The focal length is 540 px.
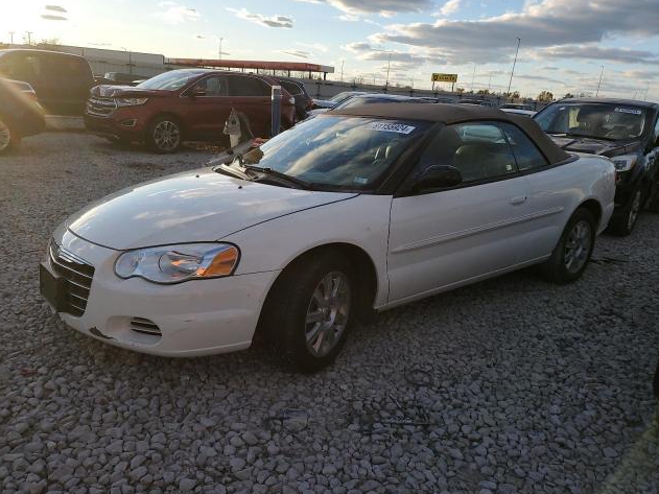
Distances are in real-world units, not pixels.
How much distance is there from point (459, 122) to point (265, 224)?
1782 millimetres

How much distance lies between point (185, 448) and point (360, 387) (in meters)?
1.03

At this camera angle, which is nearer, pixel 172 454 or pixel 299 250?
pixel 172 454

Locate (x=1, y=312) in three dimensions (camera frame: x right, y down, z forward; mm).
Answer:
(-2159, 433, 3564)

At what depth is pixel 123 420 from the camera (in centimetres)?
262

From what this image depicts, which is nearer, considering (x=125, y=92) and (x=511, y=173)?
(x=511, y=173)

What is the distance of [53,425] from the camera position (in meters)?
2.54

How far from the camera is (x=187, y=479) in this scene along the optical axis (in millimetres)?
2275

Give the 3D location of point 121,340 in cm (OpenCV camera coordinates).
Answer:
(-106, 48, 276)

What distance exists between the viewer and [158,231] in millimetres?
2849

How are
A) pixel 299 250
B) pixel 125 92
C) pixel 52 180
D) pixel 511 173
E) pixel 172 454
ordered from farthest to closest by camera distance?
1. pixel 125 92
2. pixel 52 180
3. pixel 511 173
4. pixel 299 250
5. pixel 172 454

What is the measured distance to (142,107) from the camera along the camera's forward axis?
34.4 ft

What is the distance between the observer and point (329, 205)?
3.09 meters

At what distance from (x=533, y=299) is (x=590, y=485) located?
2.29m

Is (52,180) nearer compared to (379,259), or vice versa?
(379,259)

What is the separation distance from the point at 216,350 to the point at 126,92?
905 cm

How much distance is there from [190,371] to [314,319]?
767 mm

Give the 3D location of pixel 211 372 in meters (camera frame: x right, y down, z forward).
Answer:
(-0.67, 0.72, 3.09)

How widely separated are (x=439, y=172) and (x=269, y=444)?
187 cm

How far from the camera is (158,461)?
2373 mm

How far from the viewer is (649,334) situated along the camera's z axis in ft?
13.1

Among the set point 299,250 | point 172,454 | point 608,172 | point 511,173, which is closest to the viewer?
point 172,454

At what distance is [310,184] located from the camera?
3391 mm
